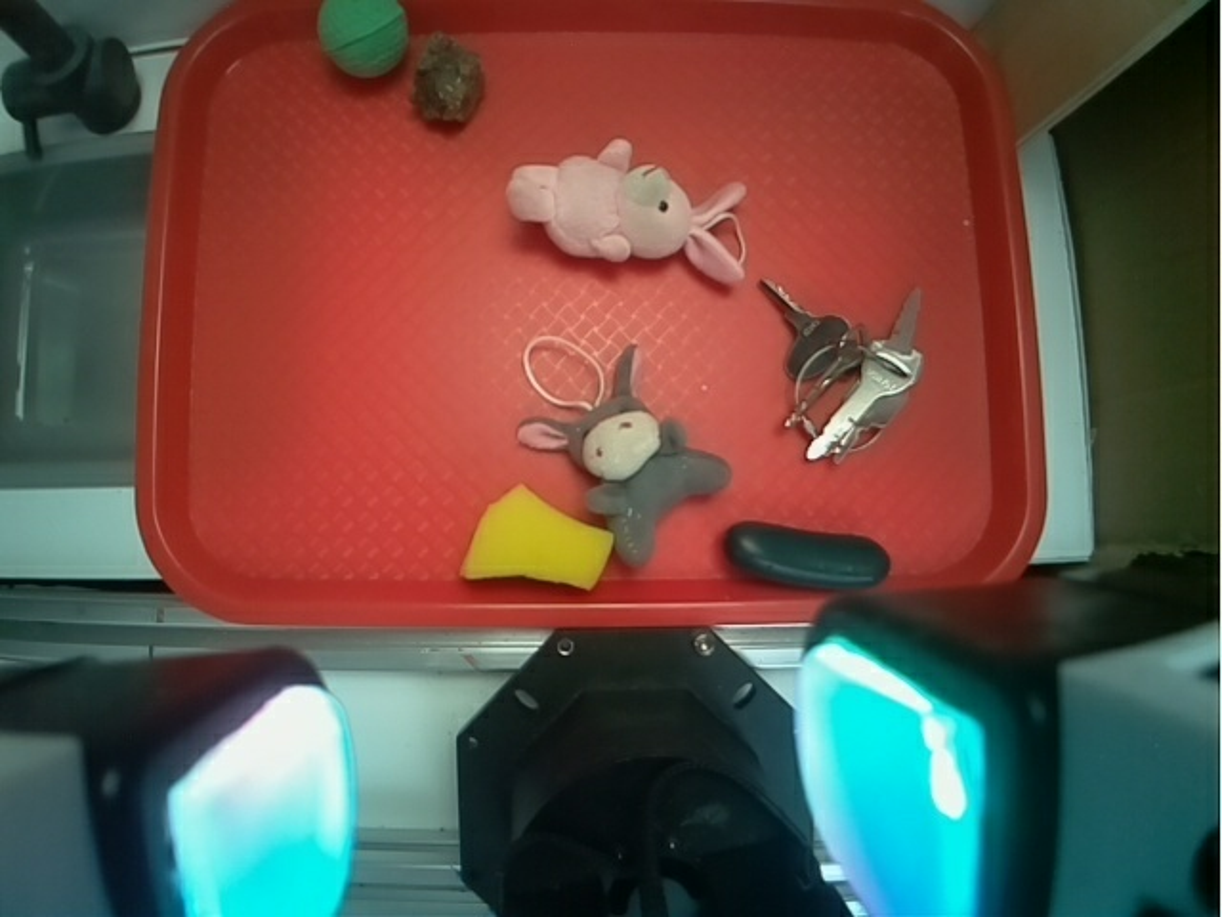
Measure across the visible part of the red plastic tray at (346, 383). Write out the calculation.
True span ≈ 40.1 cm
Edge pixels: (144, 313), (1032, 313)
Span in the image = 1032 - 144 = 888 px
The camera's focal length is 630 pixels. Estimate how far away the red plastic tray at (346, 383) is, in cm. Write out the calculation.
Depth = focal length × true span / span in the image = 630 × 40.1 / 888 = 28.4 cm
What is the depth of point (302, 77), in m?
0.288
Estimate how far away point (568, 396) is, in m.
0.282
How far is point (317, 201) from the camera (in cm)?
28.5
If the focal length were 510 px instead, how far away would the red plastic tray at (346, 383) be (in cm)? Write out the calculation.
Depth = focal length × true span / span in the image = 510 × 40.1 / 888 = 23.0 cm
